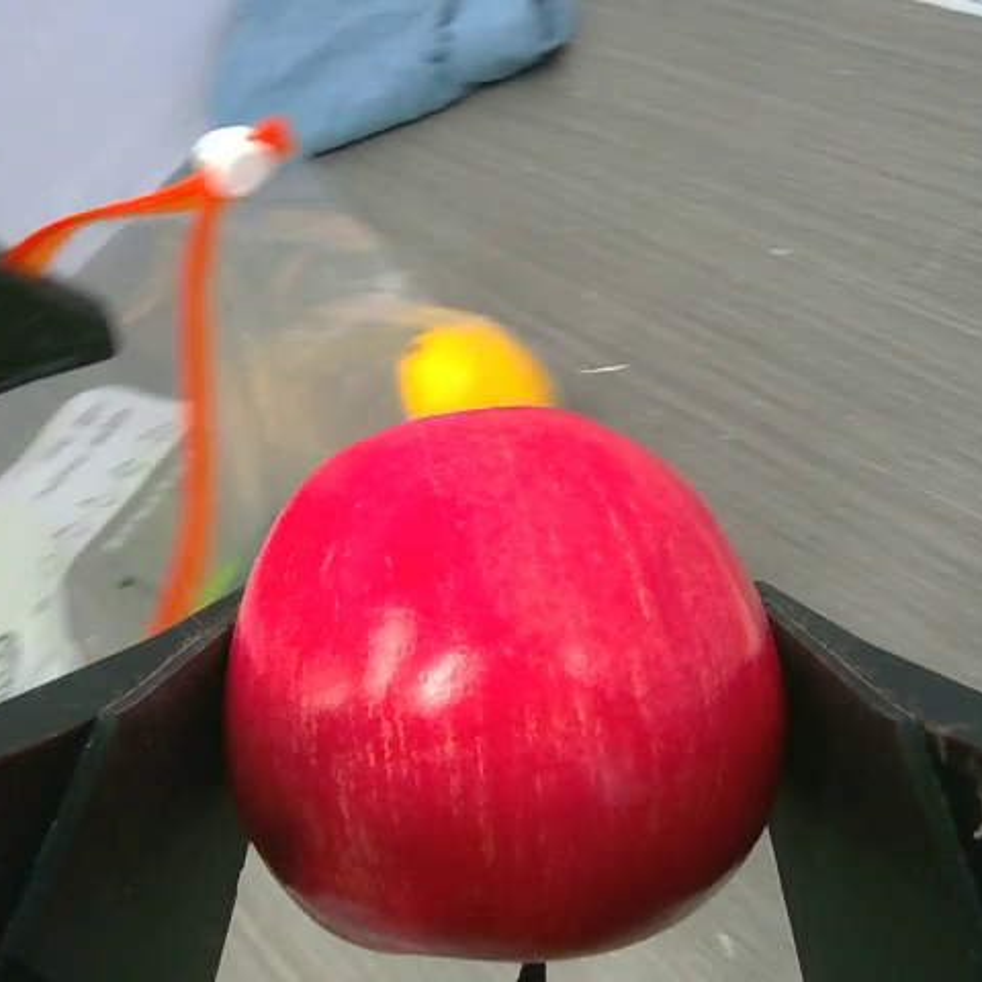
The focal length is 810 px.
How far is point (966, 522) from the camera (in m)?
0.378
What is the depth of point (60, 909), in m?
0.075
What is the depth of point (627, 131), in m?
0.536
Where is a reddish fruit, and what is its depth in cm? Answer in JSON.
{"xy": [506, 676], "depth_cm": 8.5}
